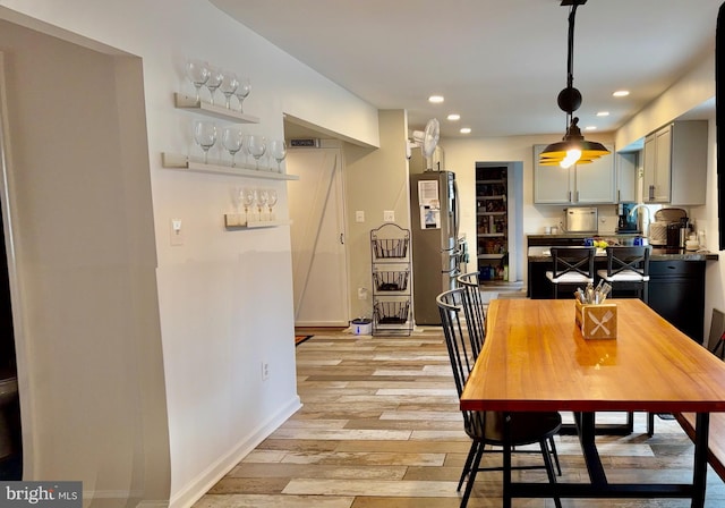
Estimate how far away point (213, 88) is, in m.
2.544
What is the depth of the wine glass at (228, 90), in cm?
265.2
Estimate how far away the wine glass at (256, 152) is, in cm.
296.3
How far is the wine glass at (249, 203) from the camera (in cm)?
291.2
